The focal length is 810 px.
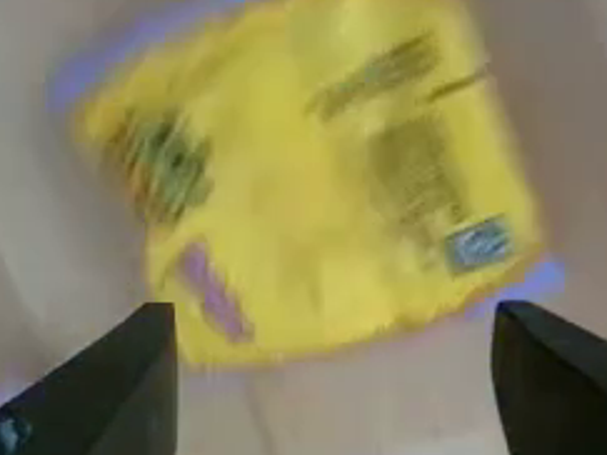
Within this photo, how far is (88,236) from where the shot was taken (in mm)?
175

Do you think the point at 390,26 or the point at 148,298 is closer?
the point at 390,26

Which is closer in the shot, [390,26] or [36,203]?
[390,26]

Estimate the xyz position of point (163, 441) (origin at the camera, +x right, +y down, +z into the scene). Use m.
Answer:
(-0.016, 0.024, 0.092)

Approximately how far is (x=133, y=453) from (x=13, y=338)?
11.7 cm

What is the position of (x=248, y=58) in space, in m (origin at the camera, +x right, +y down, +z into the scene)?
(-0.010, -0.032, 0.152)

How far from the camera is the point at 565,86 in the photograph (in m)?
0.156

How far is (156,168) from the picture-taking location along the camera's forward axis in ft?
0.517

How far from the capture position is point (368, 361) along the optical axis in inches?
6.93

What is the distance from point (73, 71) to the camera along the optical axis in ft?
0.541

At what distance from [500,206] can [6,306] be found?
110mm

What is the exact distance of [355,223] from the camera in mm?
160

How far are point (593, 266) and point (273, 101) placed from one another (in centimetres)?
7.2

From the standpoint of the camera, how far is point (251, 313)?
166 mm

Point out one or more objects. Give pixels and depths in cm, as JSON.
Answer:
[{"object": "yellow packet", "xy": [315, 161], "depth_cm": 15.6}]

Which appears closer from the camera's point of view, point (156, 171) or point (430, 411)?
point (156, 171)

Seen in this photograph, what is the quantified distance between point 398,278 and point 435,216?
0.58 inches

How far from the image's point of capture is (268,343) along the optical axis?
0.548 ft
